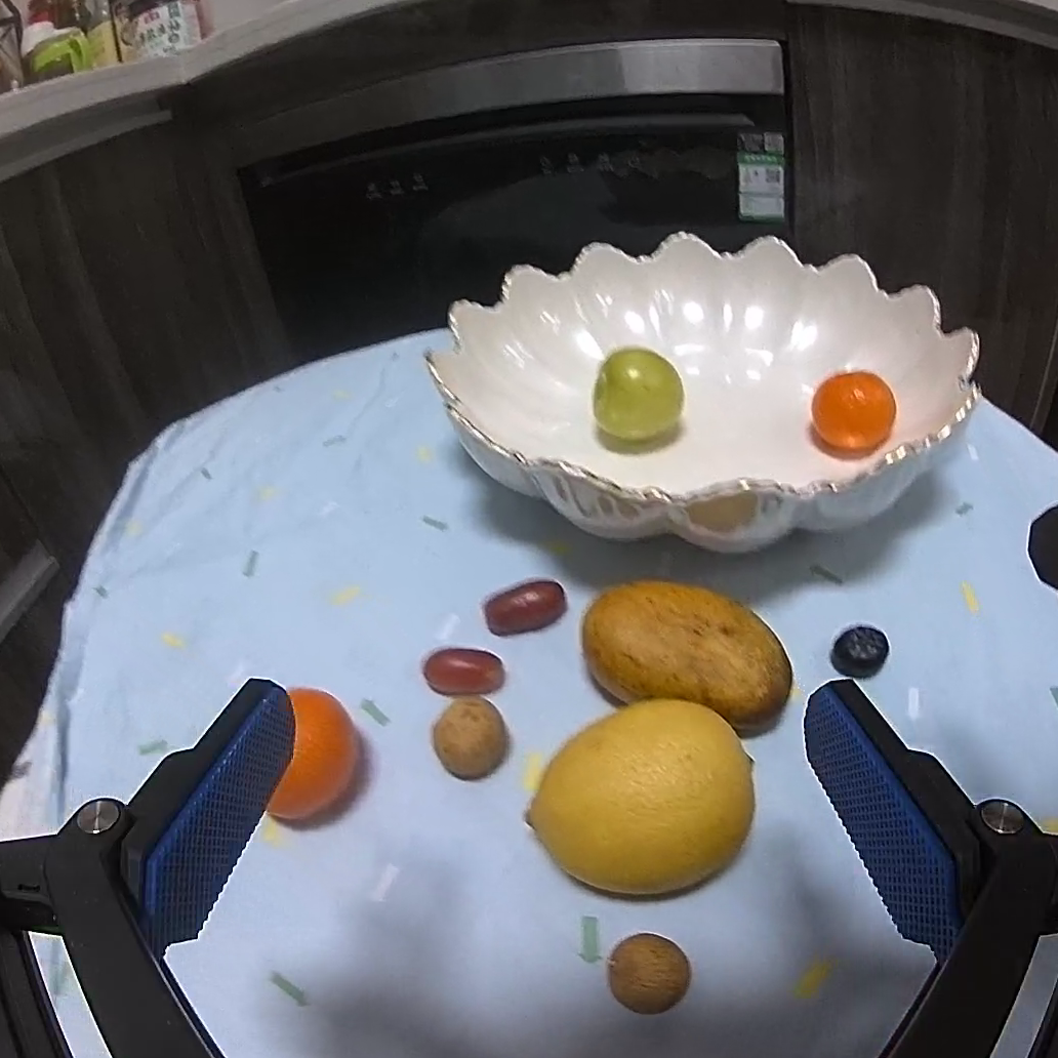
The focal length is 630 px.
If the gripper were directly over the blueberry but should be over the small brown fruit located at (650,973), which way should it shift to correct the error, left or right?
Left.
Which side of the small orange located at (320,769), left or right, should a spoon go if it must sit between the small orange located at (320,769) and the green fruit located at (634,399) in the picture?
Right.
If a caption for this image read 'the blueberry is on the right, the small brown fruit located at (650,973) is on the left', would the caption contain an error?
No.
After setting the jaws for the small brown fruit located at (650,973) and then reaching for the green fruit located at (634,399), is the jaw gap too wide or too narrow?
Too narrow.
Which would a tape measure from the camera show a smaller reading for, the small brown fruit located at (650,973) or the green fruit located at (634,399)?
The small brown fruit.
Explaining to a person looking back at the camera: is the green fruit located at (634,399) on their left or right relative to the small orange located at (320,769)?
Left.
